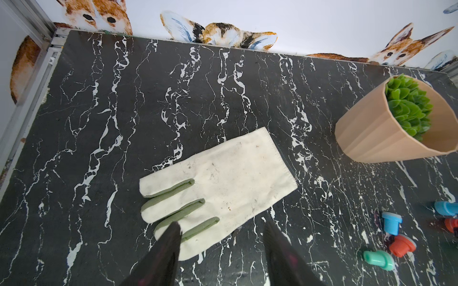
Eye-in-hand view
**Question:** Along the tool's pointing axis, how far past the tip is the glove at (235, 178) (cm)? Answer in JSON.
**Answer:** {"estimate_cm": 16.3}

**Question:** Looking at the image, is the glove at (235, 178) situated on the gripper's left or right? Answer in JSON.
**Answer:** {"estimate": "right"}

